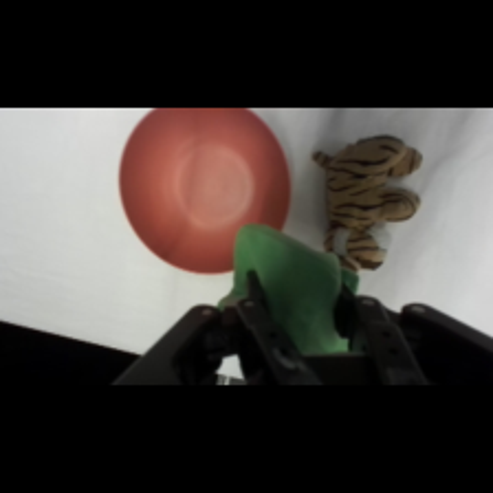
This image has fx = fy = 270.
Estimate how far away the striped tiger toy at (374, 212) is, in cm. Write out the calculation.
Real size: about 12.0 cm
Opposite edges: (365, 139), (380, 261)
Size in the image = sqrt((380 - 365)^2 + (261 - 139)^2) = 123 px
Distance = focal length * real size / size in the image = 270 * 12.0 / 123 = 26.3 cm
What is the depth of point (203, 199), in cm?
32.4
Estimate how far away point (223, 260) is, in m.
0.302
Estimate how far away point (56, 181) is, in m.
0.346
